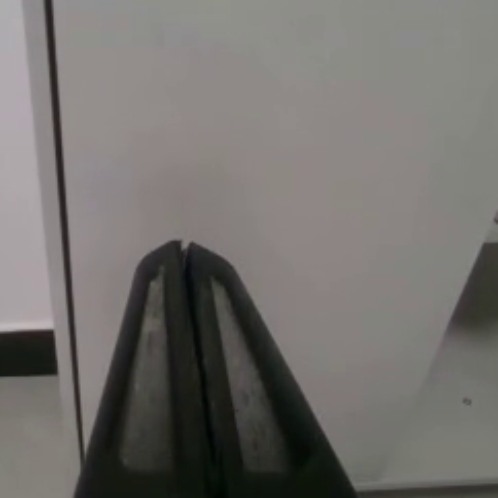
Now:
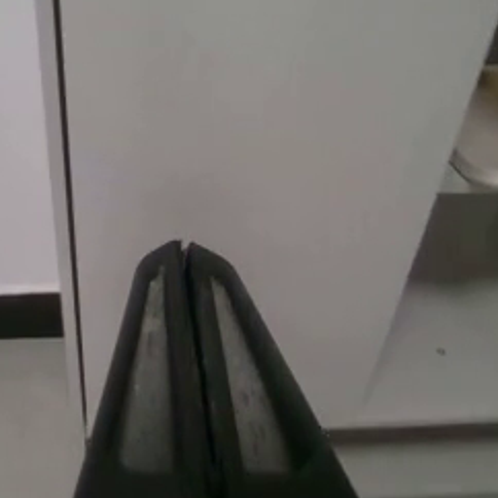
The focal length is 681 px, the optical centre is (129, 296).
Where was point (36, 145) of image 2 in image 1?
[30, 178]
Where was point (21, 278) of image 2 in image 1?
[13, 316]
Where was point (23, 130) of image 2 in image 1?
[16, 163]
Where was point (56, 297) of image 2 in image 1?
[50, 332]
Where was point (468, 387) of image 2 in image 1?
[497, 443]
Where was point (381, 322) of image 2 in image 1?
[409, 384]
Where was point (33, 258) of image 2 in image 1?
[26, 294]
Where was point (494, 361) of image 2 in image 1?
out of view
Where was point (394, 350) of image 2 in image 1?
[415, 401]
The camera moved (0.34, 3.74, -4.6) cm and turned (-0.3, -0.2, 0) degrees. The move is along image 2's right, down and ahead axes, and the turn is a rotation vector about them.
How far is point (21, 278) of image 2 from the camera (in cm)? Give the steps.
Same point in image 1: (13, 316)
Lens distortion: small
With the camera's turn undone = (13, 316) rotated by (0.3, 0.2, 0) degrees = (15, 312)
Disparity in y = 312 - 278 = 34 px
Pixels from centre = 312 - 296 = 16 px
Depth = (focal length * move down - pixels from centre * move ahead) / disparity = (681 * 3.74 - 16 * (-4.6)) / 34 = (2546.94 - (-73.6)) / 34 = 2620.54 / 34 = 77.1 cm
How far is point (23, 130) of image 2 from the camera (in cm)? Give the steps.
Same point in image 1: (16, 163)
Lens distortion: small
With the camera's turn undone = (16, 163) rotated by (0.3, 0.2, 0) degrees = (18, 159)
Disparity in y = 159 - 130 = 29 px
Pixels from centre = 159 - 296 = -137 px
Depth = (focal length * move down - pixels from centre * move ahead) / disparity = (681 * 3.74 - (-137) * (-4.6)) / 29 = (2546.94 - 630.2) / 29 = 1916.74 / 29 = 66.1 cm
